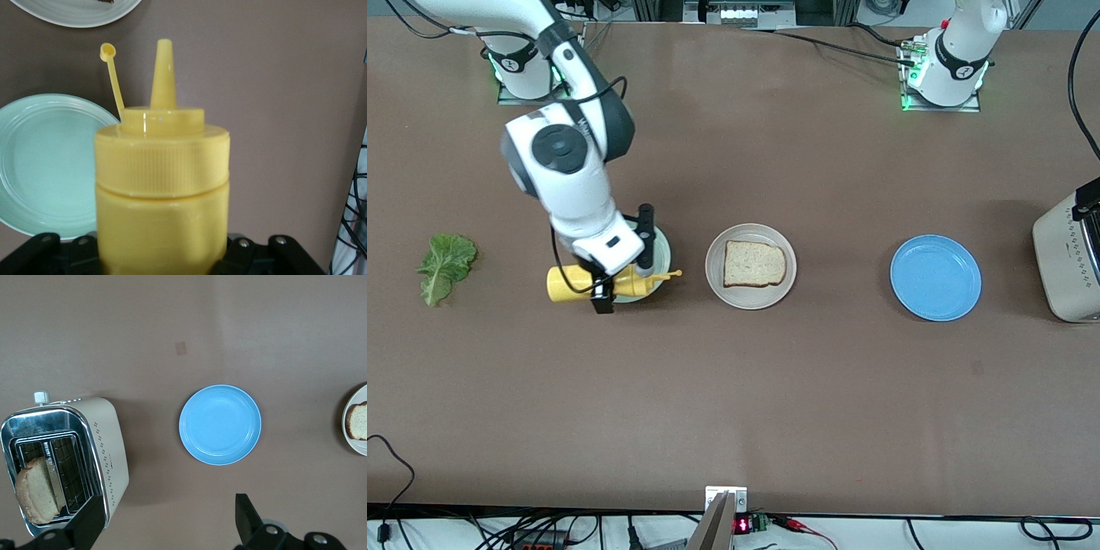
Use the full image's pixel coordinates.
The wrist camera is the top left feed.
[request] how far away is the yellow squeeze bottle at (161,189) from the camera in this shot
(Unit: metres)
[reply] Looks like 0.078 metres.
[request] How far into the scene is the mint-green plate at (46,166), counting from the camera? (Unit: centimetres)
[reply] The mint-green plate at (46,166) sits about 29.9 centimetres away.
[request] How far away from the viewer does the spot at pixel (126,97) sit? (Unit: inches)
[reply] 12.0 inches from the camera.
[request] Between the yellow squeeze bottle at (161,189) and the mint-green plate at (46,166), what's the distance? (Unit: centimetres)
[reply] approx 28.5 centimetres
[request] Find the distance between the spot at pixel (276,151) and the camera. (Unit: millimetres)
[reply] About 378 millimetres.
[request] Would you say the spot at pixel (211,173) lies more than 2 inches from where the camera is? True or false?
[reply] True
